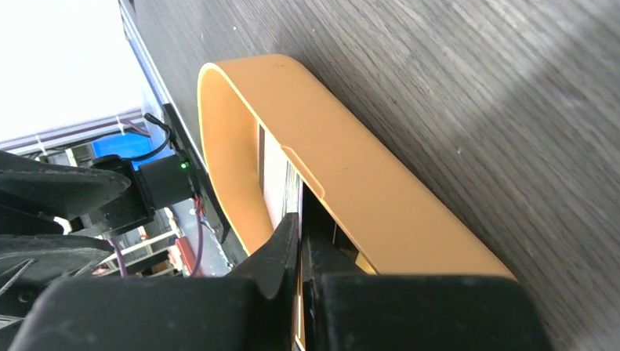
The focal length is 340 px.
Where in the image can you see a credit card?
[292,193]

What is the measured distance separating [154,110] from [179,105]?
0.18 metres

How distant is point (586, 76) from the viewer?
2.96 inches

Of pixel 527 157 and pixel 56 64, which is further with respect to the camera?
pixel 56 64

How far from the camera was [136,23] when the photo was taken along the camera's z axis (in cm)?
48.9

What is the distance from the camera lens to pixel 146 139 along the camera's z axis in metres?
0.72

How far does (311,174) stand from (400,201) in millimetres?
29

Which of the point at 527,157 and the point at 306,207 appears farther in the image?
the point at 306,207

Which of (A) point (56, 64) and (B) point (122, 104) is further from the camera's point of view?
(B) point (122, 104)

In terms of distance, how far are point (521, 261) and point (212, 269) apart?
1.988 feet

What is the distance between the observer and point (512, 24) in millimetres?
84

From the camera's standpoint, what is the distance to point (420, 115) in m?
0.12

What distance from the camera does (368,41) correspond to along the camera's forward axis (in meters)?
0.13

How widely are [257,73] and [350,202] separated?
74mm

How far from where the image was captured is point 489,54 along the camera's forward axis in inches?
3.59

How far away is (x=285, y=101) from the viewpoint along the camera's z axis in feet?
0.43

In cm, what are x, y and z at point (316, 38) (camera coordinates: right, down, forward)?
(0.3, -6.1, 15.1)

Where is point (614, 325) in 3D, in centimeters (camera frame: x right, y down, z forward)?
(7.9, 3.9, 8.7)
